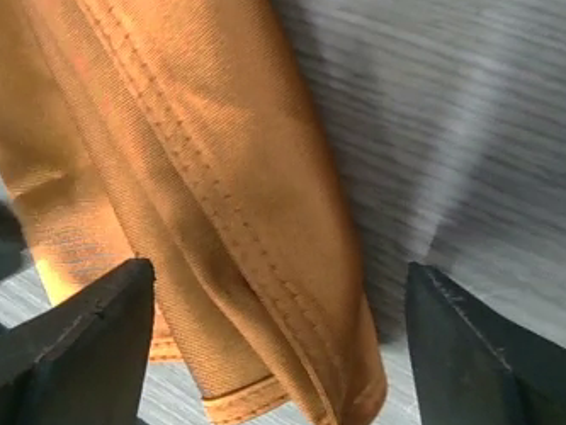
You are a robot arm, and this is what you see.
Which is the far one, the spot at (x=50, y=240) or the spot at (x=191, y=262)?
the spot at (x=50, y=240)

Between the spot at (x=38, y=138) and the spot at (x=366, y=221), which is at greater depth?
the spot at (x=38, y=138)

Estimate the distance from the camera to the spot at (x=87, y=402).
0.104 m

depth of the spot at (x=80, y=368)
0.100 m

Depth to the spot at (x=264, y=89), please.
0.140 m

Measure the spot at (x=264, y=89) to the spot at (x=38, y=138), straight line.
0.092 m

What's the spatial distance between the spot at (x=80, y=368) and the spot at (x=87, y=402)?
0.007 m

